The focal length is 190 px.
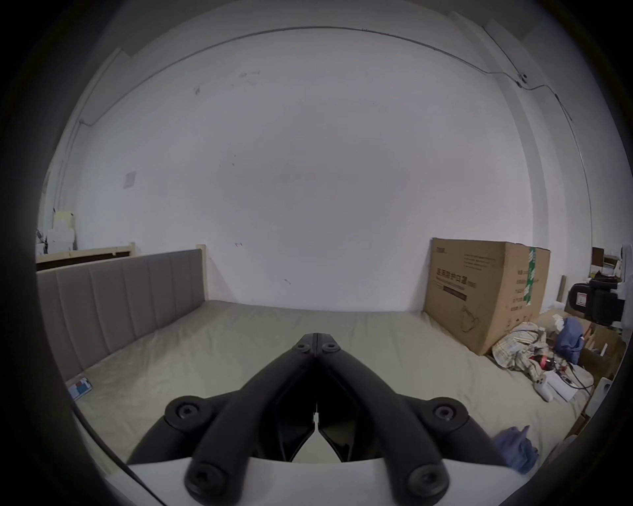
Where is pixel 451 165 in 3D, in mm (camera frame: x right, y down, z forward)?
(966, -634, 1021)

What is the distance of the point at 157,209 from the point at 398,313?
195.1cm

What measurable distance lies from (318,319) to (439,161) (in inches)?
52.08

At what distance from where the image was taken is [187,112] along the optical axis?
1.050m

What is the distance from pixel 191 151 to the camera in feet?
3.555

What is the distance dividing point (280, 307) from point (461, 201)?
147.2cm

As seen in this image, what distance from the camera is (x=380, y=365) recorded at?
1.897ft

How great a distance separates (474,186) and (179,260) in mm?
2037

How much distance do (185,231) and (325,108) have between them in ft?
4.313

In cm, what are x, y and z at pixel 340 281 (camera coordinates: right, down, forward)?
(14.3, 17.3, 113.0)

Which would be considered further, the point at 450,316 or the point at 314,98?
the point at 314,98

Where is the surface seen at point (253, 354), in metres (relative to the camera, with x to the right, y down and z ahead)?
(-0.242, 0.382, 0.613)

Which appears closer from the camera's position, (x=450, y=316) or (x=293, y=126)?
(x=450, y=316)

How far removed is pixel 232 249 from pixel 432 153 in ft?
4.989

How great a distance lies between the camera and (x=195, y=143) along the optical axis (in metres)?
1.078

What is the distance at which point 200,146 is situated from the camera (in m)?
1.079

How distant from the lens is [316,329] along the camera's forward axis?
867mm

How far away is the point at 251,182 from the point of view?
1095mm

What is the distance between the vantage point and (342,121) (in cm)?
103.5

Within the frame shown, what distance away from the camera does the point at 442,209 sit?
1.059 metres
